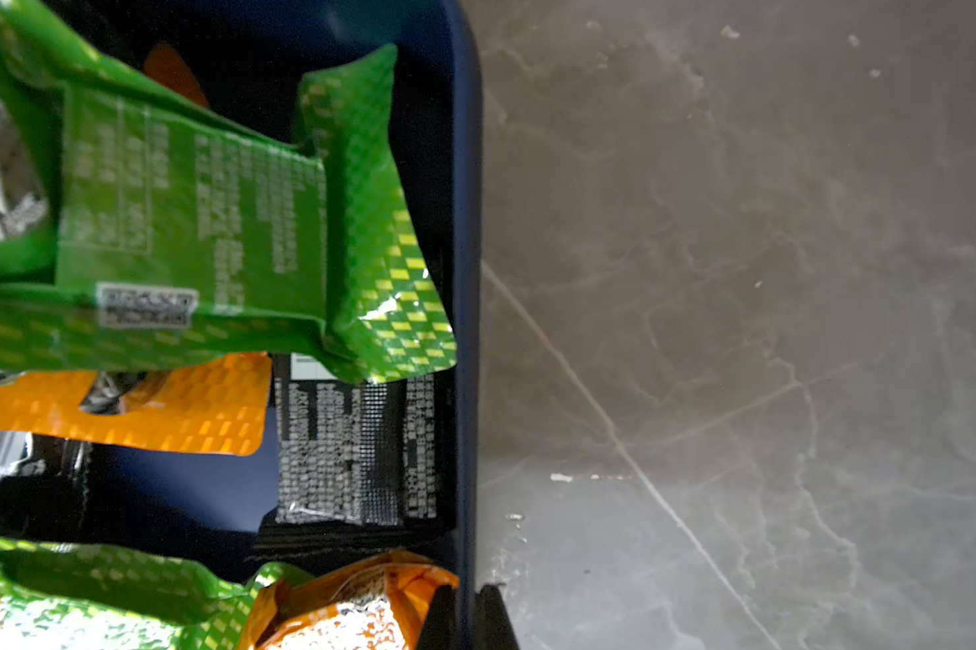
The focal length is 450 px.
Approach-axis distance from fingertips to the QR code at x=132, y=306, please. Report lengths in meters.
Answer:
0.011 m
Does the TCP fall short of the green packet at x=229, y=240 after 0.01 m along its heading?
(a) No
(b) Yes
Answer:
(b)
Would the jaws have to travel up or down in the wrist-cam image to be aimed directly at the green packet at x=229, y=240?
(a) down
(b) up
Answer:
(b)
need to line the fingers up with the green packet at x=229, y=240, which way, left or right?
(a) right
(b) left
Answer:
(b)
For alignment with the QR code at x=132, y=306, what lateral step should the arm take?
(a) left 0.057 m
(b) right 0.057 m
Answer:
(a)
From the hand camera, give the QR code at x=132, y=306's vertical offset from the gripper centerline.
(a) up 0.059 m
(b) down 0.059 m
Answer:
(a)
